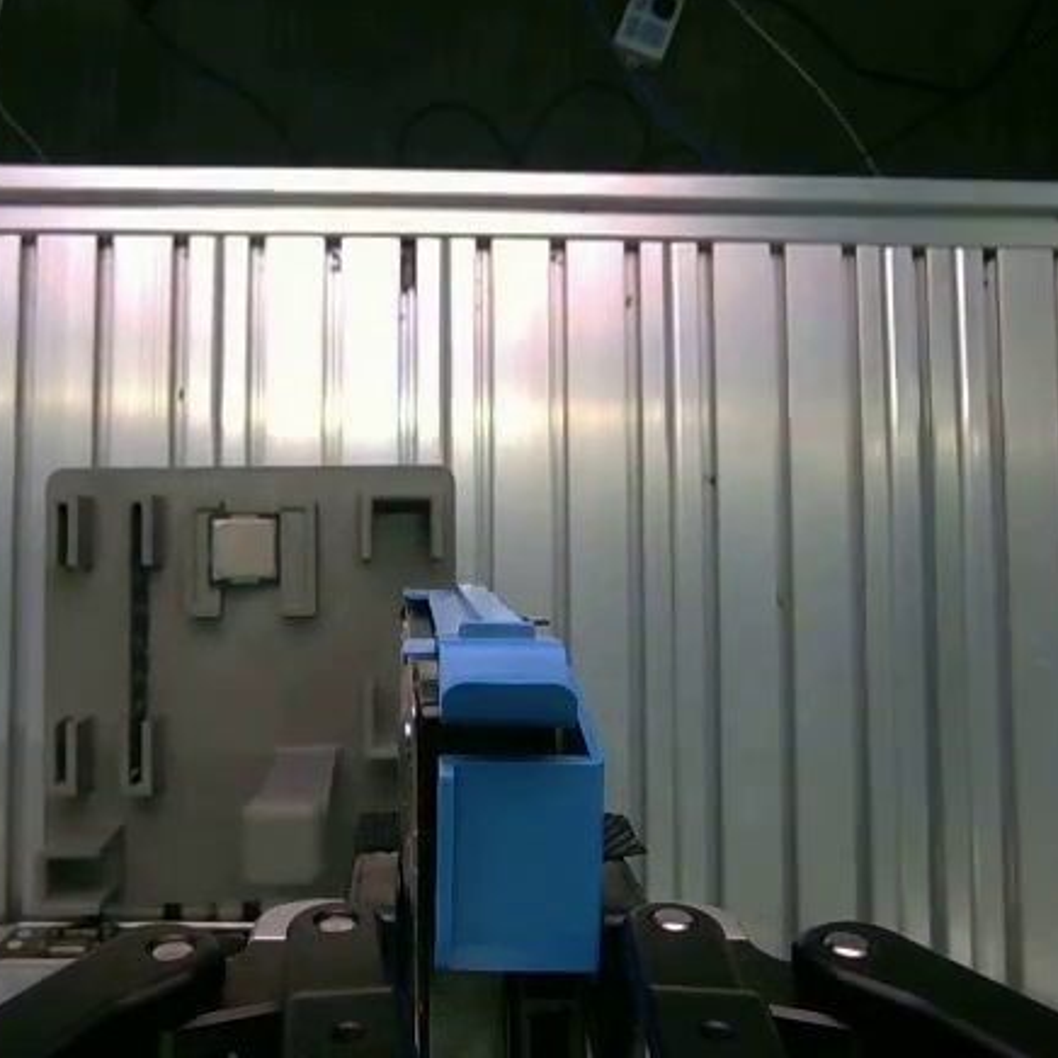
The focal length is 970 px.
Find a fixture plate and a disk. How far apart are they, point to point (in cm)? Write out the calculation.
Fixture plate: at (251, 692), depth ≈ 48.5 cm
Disk: at (503, 816), depth ≈ 11.4 cm
Gap in the image plane ≈ 11.6 cm
Depth gap = 48.5 - 11.4 = 37.1 cm
Distance = √(gap in the image plane² + depth gap²) = √(11.6² + 37.1²) = 38.9 cm
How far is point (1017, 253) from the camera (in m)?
0.528
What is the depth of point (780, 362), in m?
0.518
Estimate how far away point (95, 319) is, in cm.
50.4
